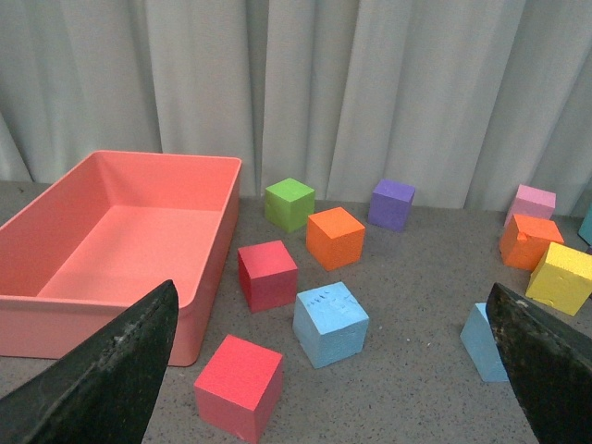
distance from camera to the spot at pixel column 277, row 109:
60.7 cm.
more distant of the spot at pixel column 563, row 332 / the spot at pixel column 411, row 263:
The spot at pixel column 411, row 263.
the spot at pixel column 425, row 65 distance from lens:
57.7 cm.
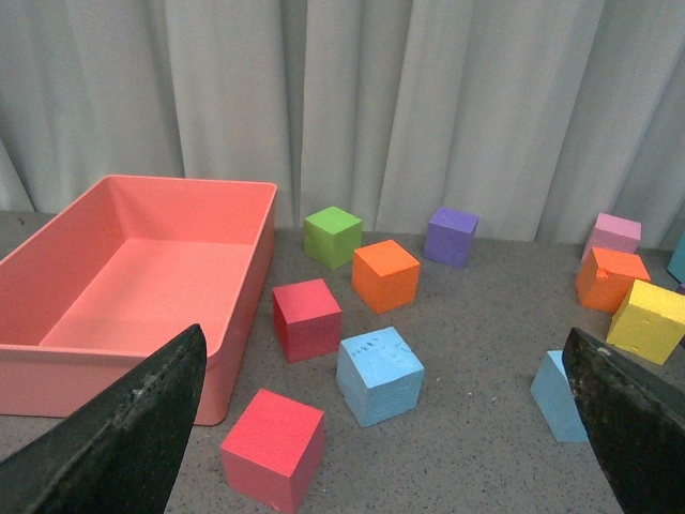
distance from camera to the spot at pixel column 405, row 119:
59.6 cm.
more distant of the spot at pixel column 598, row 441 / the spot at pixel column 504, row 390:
The spot at pixel column 504, row 390.
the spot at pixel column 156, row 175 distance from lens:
67.4 cm.
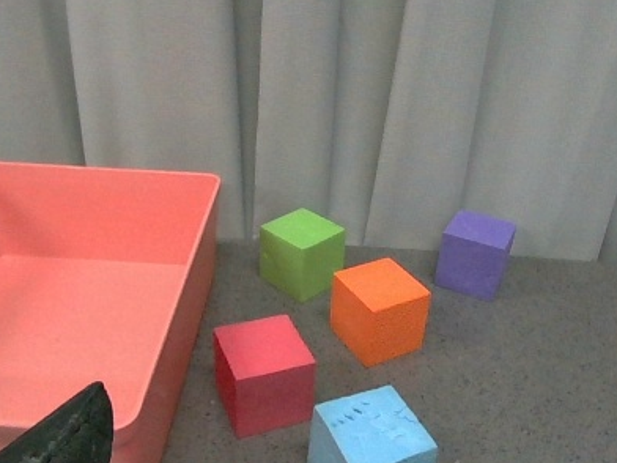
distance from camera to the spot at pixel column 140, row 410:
34.2 cm.
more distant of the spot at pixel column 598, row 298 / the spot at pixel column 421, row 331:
The spot at pixel column 598, row 298.
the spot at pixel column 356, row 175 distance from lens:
68.9 cm.
